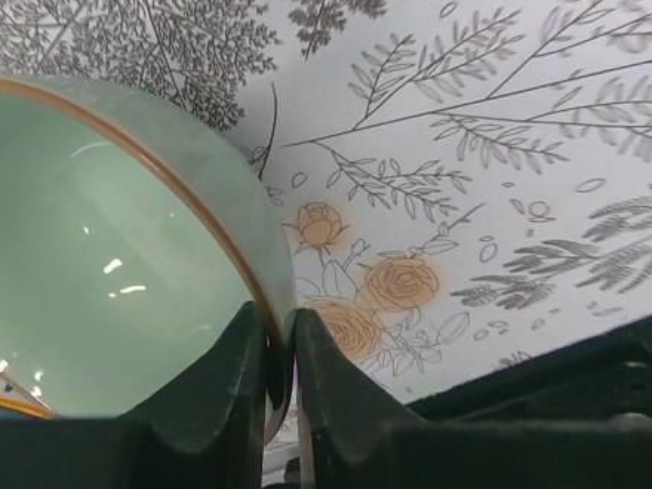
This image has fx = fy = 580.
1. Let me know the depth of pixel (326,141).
approximately 18.7 cm
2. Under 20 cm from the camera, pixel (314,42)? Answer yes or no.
yes
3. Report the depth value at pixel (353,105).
approximately 17.7 cm
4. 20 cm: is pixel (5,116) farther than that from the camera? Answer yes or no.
no
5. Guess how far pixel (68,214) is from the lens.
approximately 18.2 cm
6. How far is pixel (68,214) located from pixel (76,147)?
approximately 2.5 cm
